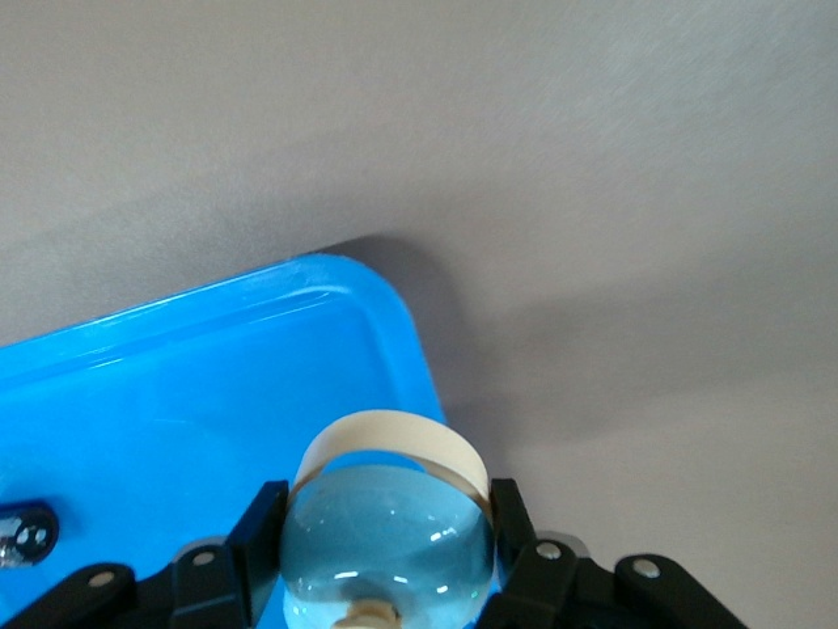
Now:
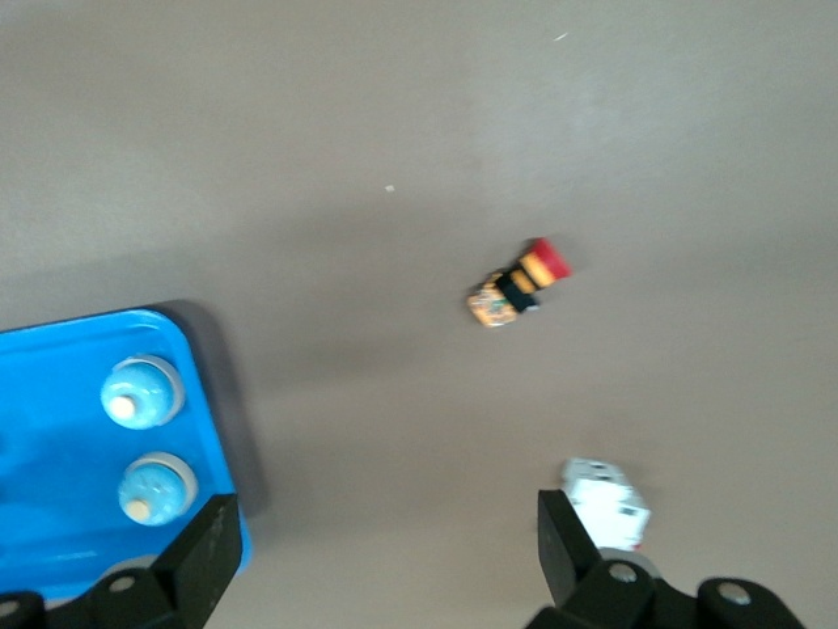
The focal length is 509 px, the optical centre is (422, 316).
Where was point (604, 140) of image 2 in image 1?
out of view
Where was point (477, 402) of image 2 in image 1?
out of view
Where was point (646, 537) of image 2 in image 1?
out of view
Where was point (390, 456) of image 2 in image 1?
[792, 517]
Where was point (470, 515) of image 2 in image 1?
out of view
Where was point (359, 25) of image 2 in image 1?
out of view
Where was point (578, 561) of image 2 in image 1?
on the gripper
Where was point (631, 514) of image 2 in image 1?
out of view
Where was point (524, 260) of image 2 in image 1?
out of view
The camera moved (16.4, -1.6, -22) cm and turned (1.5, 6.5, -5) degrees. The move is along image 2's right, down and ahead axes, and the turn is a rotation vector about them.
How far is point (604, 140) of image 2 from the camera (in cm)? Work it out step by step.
Same point in image 1: out of view, so can't triangulate
Depth ≈ 38.6 cm
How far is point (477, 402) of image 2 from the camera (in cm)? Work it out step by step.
Same point in image 1: out of view, so can't triangulate
Depth ≈ 44.8 cm
